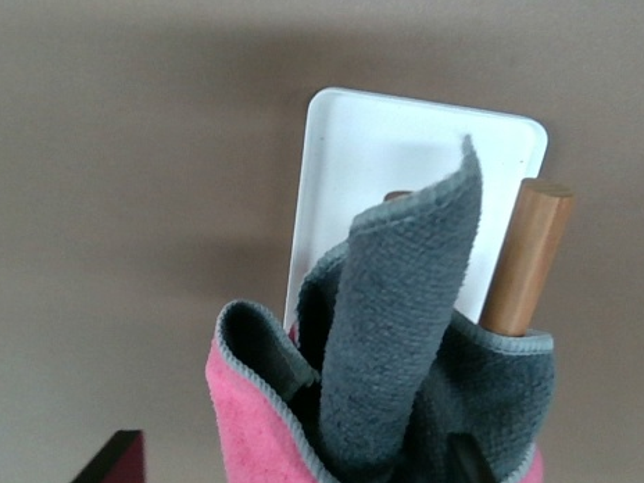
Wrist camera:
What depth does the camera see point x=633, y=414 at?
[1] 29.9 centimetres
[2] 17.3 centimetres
1

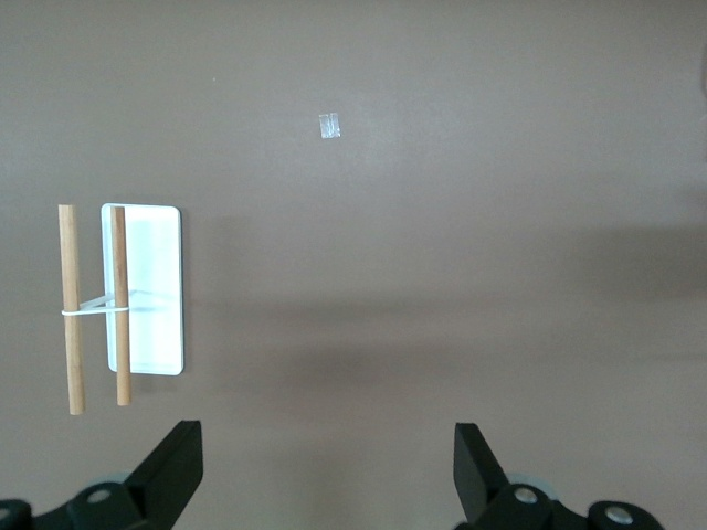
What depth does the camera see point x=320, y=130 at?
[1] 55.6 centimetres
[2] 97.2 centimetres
1

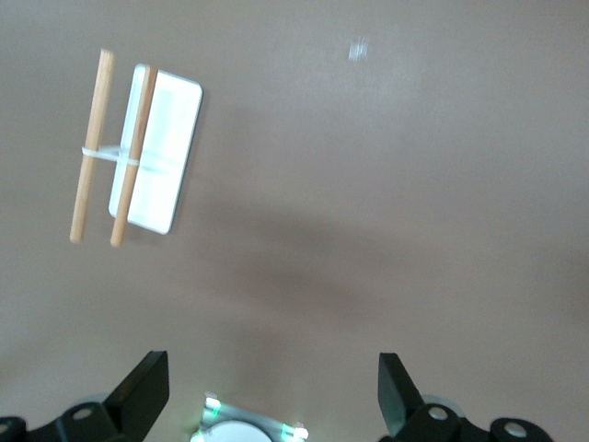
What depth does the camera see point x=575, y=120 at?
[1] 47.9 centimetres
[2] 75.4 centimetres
1

